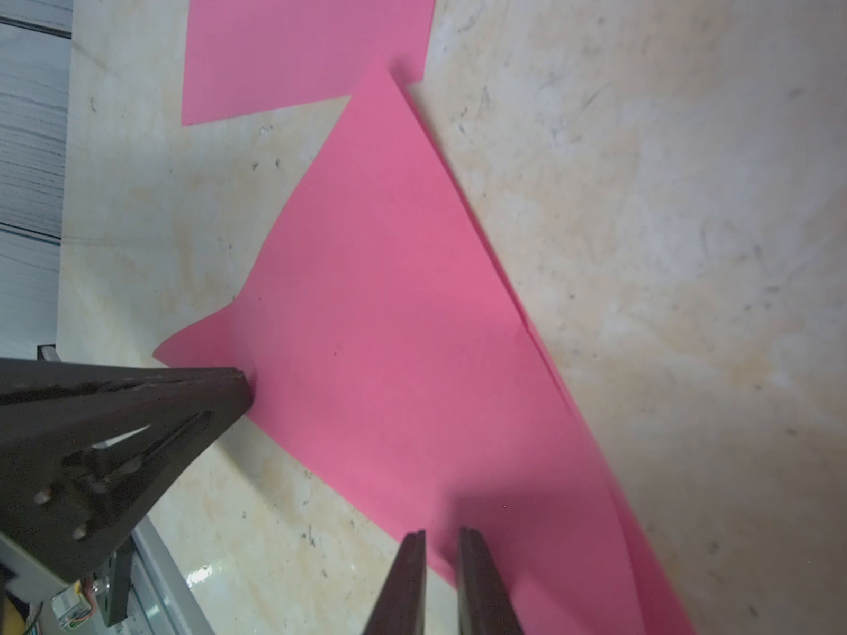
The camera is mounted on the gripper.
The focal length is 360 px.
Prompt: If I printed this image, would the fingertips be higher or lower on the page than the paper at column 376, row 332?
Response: lower

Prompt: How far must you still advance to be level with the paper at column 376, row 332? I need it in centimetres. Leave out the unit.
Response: 3.9

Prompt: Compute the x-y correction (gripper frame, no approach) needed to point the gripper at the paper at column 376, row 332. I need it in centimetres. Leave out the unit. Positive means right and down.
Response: -2.3, -3.9

